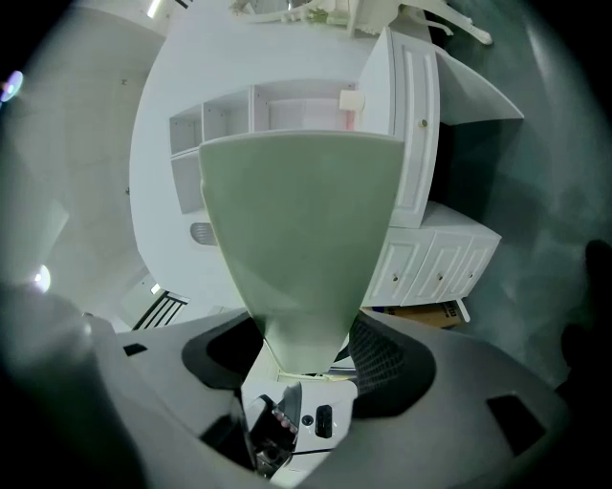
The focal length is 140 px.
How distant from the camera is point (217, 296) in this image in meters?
1.64

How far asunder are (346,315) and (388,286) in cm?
54.7

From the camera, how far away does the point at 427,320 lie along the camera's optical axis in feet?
1.99

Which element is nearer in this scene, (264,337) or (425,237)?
(264,337)

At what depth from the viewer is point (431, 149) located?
27.7 cm

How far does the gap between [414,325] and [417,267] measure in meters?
0.55

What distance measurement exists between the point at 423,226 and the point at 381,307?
47.6cm

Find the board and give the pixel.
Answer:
(297, 239)

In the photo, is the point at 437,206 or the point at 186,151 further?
the point at 186,151

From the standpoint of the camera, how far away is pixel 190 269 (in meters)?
1.46

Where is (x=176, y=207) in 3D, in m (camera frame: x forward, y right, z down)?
(1.065, -1.236, -0.317)

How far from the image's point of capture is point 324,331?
8.3cm

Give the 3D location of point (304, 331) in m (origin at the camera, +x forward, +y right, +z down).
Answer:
(0.081, -0.002, 0.056)

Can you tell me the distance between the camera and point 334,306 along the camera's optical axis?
0.07m

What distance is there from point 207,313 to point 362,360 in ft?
7.45

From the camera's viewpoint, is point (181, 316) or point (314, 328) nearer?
point (314, 328)

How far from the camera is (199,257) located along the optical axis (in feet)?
4.36

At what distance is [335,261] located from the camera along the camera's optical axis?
0.05 meters
